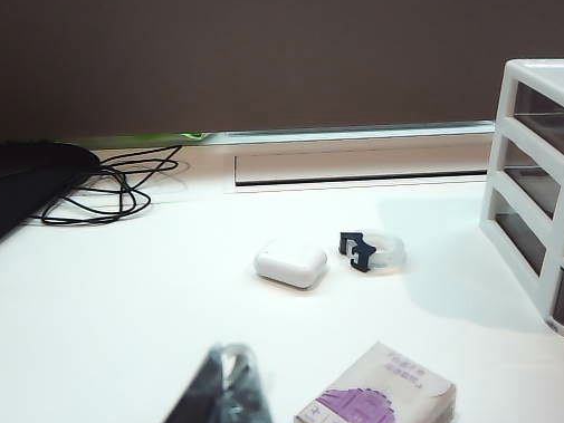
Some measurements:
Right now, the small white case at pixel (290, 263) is 31.7 centimeters from the gripper tips.
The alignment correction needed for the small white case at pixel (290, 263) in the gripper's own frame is 1.8 centimeters to the right and 18.7 centimeters down.
